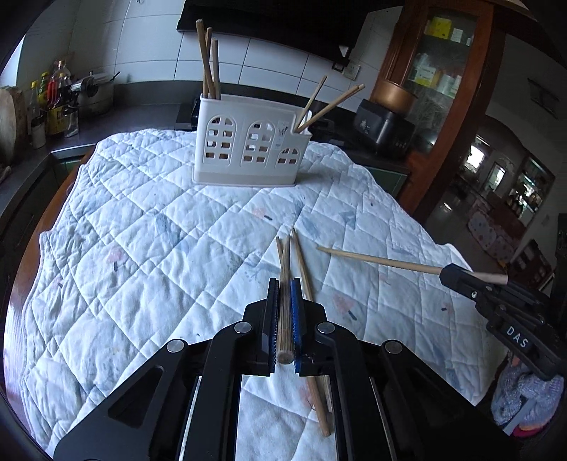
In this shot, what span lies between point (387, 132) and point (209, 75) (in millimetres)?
922

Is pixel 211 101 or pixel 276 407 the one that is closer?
pixel 276 407

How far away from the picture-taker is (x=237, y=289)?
0.218 meters

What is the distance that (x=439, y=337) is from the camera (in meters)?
0.225

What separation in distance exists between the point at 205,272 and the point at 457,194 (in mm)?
5200

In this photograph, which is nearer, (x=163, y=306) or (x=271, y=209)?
(x=163, y=306)

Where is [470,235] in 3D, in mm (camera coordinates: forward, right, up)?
(2828, 3253, -110)

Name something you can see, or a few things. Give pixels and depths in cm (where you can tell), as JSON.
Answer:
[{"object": "quilted white cloth", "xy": [142, 248], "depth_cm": 21.6}, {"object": "white utensil holder", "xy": [248, 149], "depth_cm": 32.9}, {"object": "black appliance", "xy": [383, 131], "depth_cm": 89.7}, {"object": "wooden chopstick", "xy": [284, 277]}]

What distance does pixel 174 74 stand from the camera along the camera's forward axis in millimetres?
746

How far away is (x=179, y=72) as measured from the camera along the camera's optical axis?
0.747 meters

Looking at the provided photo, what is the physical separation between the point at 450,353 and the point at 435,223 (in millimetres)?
3070

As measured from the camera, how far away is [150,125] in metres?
0.561

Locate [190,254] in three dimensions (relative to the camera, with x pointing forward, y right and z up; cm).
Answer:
(23.4, -11.0, -2.9)

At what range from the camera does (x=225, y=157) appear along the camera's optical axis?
328 mm

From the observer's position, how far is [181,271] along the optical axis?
213mm

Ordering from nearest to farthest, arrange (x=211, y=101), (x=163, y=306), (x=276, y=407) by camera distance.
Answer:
(x=276, y=407) → (x=163, y=306) → (x=211, y=101)

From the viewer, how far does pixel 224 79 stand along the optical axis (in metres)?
0.867

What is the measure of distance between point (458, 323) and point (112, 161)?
27.57 inches
